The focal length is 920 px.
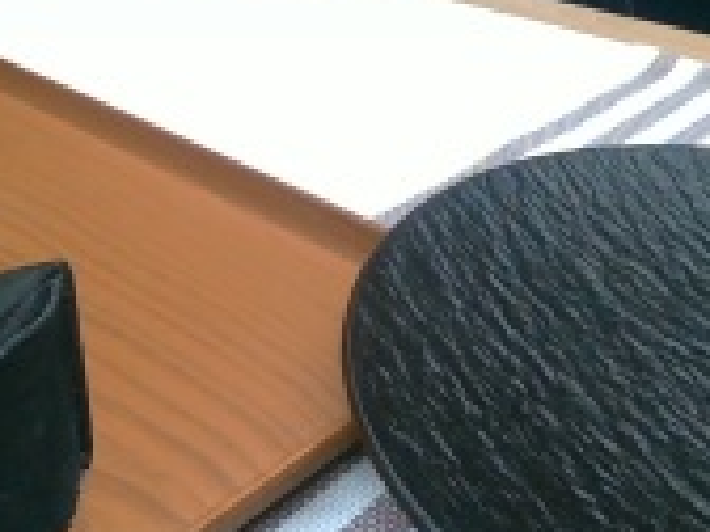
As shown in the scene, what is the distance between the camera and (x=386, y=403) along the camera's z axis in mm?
197

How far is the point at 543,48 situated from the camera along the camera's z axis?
1.531ft

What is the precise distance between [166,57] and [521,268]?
28.3 centimetres

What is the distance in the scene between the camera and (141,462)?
8.75 inches

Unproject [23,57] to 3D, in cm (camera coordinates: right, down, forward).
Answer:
(-16.9, -10.8, 47.8)

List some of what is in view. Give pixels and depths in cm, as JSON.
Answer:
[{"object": "plate", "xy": [703, 432], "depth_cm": 20.6}]

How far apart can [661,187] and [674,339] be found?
70 mm

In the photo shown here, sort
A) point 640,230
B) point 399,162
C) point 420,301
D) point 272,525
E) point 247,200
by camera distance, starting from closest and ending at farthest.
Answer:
point 272,525 → point 420,301 → point 640,230 → point 247,200 → point 399,162

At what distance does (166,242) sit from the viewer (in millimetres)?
310

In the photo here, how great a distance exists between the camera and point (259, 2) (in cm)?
55.1

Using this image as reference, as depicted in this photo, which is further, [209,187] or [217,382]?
[209,187]

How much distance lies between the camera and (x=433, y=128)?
38.6cm

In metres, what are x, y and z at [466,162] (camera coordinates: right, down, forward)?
(0.045, -0.041, 0.359)

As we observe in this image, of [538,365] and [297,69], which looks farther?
[297,69]

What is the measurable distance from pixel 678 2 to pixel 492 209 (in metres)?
1.814

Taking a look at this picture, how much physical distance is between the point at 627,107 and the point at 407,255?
7.74 inches

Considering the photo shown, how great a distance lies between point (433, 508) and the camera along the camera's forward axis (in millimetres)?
172

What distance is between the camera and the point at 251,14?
53.0cm
